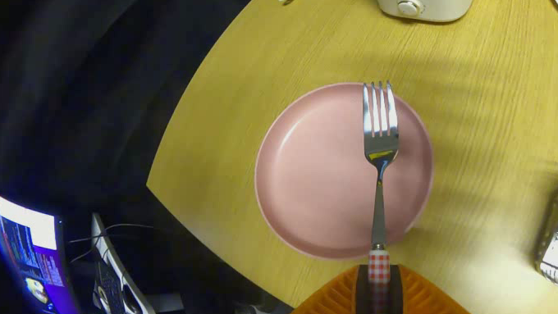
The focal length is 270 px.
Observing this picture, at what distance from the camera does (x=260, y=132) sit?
37.8 cm

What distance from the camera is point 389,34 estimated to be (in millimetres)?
309

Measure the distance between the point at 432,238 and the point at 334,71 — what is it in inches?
10.45

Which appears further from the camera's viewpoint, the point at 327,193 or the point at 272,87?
the point at 272,87

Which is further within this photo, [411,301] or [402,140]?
[402,140]

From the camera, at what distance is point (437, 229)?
20.9 centimetres

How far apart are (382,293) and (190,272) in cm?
83.1

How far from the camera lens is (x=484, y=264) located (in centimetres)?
17.2

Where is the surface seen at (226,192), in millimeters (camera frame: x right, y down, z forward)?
(-79, 55, 383)

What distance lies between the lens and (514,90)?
193mm

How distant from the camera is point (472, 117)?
0.713 ft

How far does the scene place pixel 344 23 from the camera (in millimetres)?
363

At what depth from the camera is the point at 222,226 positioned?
1.219ft

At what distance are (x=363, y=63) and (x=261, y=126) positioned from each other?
0.169 metres

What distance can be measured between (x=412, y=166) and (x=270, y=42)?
35.7cm

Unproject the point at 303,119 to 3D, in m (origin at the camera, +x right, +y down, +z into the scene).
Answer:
(0.028, -0.052, 0.324)

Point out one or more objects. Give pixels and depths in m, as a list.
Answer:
- pink plate [311, 188]: 0.296 m

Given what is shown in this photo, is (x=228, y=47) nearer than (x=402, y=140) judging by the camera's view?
No
